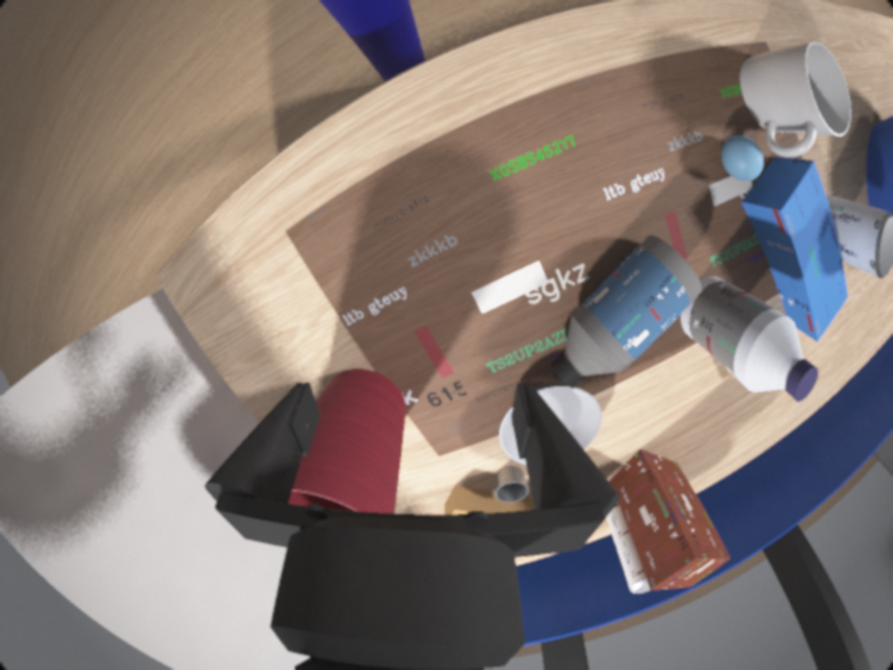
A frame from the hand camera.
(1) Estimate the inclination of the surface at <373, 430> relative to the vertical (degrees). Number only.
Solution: 2
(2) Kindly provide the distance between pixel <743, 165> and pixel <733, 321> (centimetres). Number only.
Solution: 13.6
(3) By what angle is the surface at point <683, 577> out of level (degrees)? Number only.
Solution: 1
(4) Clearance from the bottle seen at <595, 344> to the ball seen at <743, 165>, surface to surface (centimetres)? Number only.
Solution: 11.0
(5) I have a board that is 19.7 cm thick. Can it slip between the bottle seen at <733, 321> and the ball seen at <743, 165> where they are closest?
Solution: no
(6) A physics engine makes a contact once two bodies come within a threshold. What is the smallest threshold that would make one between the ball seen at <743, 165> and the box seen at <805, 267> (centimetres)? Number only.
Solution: 2.3
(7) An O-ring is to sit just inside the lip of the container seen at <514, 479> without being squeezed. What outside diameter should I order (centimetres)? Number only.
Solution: 3.5
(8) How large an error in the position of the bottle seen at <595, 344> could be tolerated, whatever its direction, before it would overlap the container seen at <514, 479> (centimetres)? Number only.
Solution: 13.9
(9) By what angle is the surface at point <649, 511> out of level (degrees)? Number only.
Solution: 90
